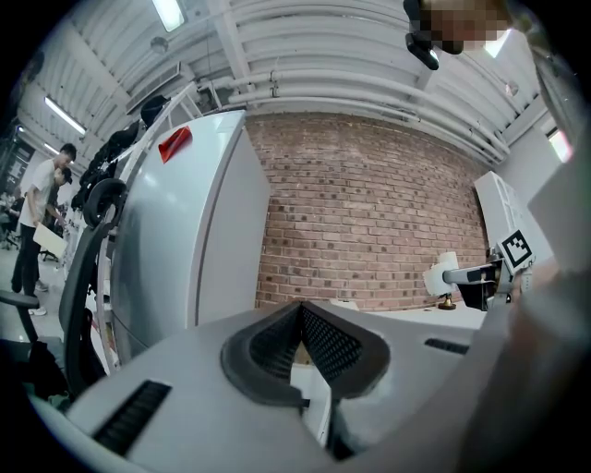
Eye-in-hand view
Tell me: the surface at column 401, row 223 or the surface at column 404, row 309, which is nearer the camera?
The surface at column 404, row 309.
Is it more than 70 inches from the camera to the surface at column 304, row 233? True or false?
False.
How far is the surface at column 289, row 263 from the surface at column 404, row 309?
32.3 inches.
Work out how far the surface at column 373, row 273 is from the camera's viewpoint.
31.2 inches.
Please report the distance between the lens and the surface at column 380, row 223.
33.9 inches.
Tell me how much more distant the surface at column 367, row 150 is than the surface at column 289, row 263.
6.3 inches.
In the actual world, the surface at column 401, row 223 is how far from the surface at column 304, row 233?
27.3 inches.
